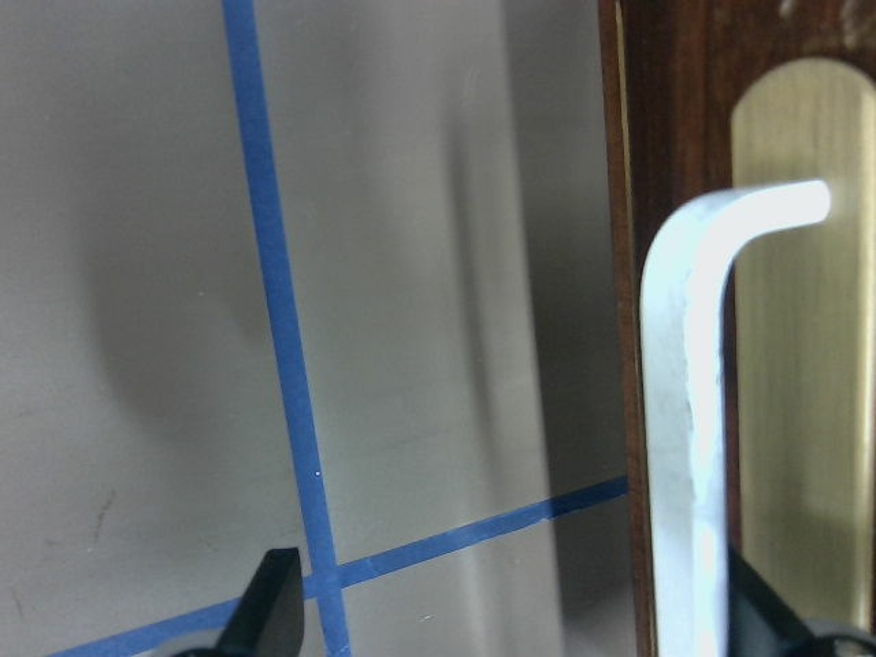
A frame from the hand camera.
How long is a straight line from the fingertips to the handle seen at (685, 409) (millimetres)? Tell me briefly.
Something like 67 mm.
